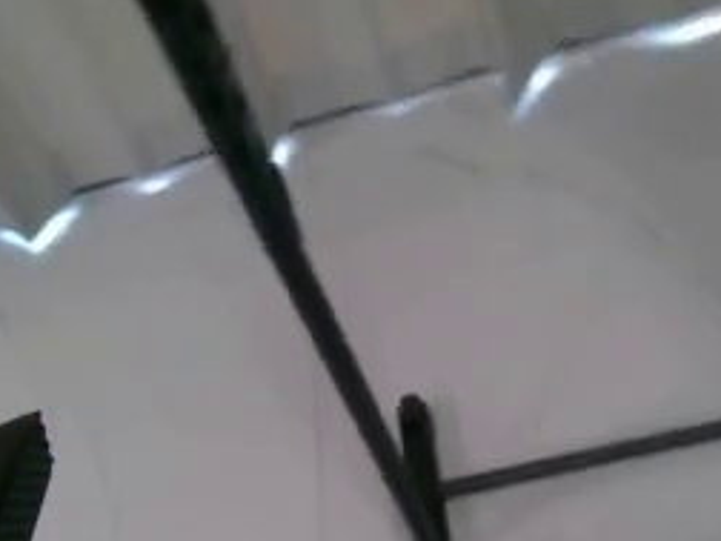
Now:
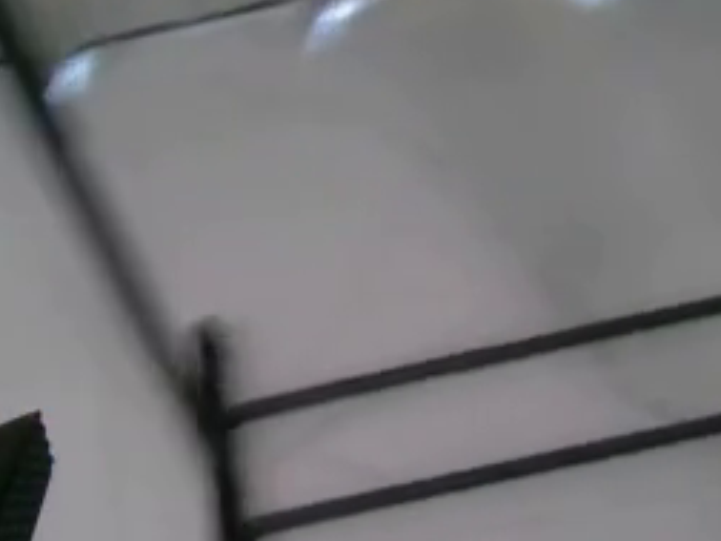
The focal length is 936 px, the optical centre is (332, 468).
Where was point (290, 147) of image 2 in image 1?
[495, 218]
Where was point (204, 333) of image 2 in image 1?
[407, 407]
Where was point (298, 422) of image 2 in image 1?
[508, 500]
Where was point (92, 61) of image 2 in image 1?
[298, 141]
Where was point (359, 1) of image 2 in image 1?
[564, 66]
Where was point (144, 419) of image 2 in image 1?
[352, 495]
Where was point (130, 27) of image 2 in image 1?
[335, 108]
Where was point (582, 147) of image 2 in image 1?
out of view
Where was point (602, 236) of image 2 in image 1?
out of view
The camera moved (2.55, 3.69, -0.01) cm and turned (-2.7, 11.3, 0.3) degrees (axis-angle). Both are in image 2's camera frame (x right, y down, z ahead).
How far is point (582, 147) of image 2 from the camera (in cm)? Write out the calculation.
Same point in image 1: out of view, so can't triangulate
Depth by eye ~ 116.5 cm
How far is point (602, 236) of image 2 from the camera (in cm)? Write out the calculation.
Same point in image 1: out of view, so can't triangulate
Depth by eye ~ 108.9 cm
